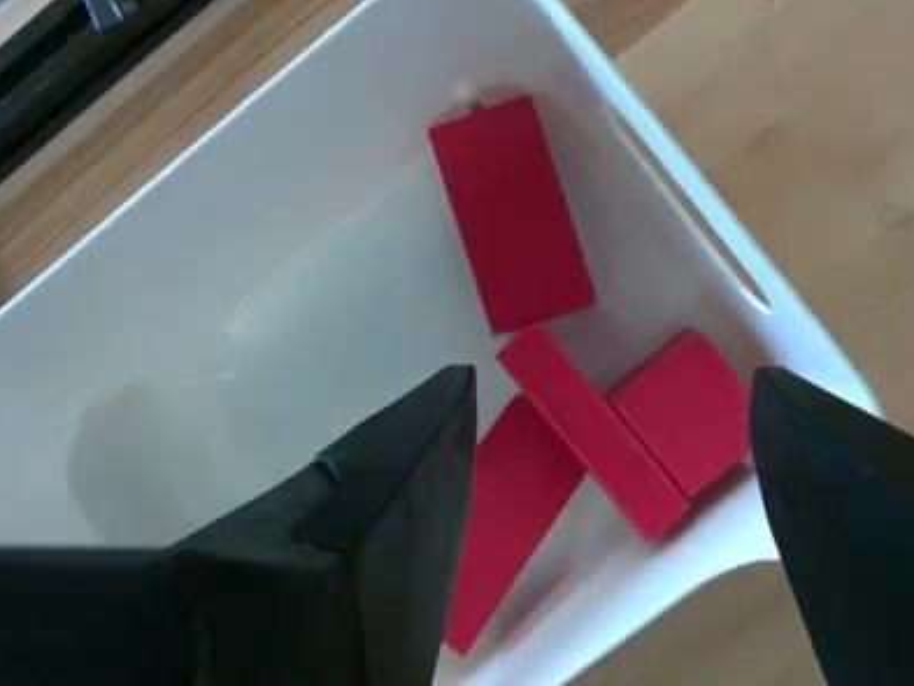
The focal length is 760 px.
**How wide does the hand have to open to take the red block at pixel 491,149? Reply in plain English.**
Approximately 1.2 inches.

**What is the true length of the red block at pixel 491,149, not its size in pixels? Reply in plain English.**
That's around 2.4 inches.

